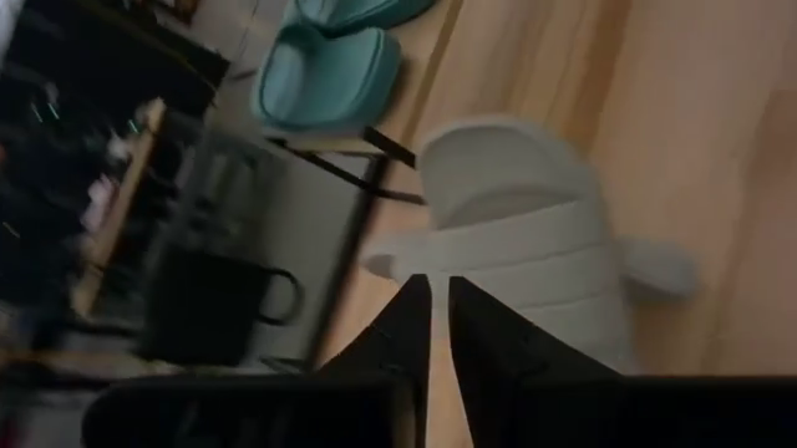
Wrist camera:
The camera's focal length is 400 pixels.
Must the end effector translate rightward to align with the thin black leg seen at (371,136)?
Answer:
no
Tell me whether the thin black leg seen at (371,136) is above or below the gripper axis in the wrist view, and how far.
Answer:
0.016 m up
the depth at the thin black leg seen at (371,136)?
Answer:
0.306 m
